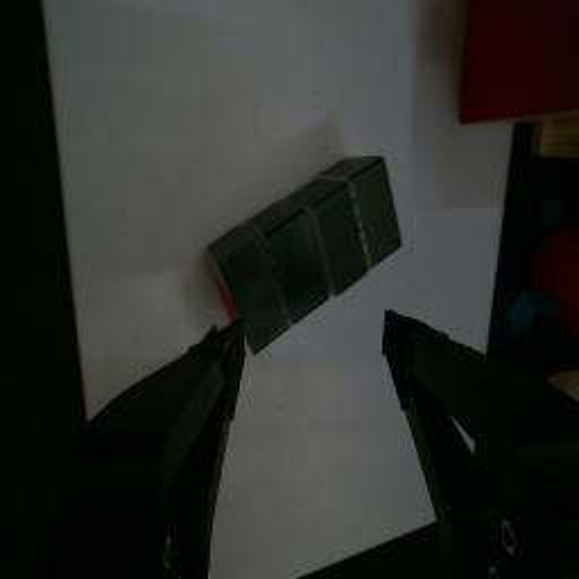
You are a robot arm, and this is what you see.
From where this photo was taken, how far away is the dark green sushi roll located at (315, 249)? approximately 7.3 inches
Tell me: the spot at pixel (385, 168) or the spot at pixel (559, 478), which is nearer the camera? the spot at pixel (559, 478)
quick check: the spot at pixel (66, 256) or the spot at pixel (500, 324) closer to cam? the spot at pixel (66, 256)
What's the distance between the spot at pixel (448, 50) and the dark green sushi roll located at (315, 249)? approximately 5.6 inches
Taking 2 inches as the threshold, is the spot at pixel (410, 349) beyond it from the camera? yep
